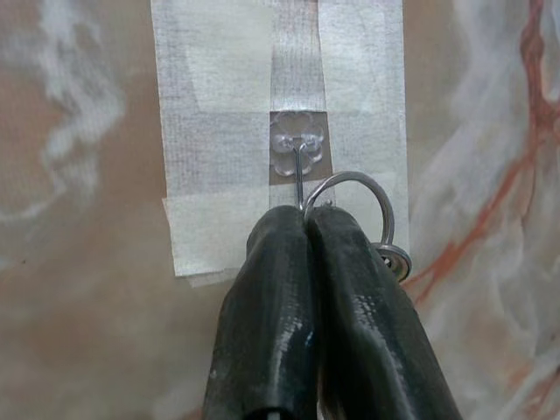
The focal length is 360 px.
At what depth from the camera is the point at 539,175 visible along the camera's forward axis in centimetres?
15.8

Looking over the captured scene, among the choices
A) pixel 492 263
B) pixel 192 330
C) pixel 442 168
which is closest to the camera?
pixel 192 330

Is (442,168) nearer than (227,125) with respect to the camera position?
No

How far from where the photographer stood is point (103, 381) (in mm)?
105

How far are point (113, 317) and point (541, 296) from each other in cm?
20.0

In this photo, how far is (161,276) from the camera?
10.5 cm

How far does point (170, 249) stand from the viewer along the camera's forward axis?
0.104 m

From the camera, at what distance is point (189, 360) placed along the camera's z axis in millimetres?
114

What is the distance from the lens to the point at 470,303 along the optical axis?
16.1 cm

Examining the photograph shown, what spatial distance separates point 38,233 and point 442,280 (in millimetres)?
149

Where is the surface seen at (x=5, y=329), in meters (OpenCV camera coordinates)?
(-0.072, 0.033, 0.092)

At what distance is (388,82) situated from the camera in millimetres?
119

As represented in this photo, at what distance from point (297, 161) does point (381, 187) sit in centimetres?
3.4

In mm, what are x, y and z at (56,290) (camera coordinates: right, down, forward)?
(-61, 24, 95)

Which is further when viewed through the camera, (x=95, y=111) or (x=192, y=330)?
(x=192, y=330)

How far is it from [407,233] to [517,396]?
142mm

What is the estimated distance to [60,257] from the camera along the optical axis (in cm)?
9.4

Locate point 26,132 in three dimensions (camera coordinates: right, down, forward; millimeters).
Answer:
(-62, -17, 85)

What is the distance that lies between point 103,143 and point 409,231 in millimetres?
109

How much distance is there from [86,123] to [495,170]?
5.99 inches

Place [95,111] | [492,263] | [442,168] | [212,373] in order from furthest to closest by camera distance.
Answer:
[492,263], [442,168], [95,111], [212,373]

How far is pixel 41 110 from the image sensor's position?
0.280 ft

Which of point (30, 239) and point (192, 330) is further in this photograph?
point (192, 330)
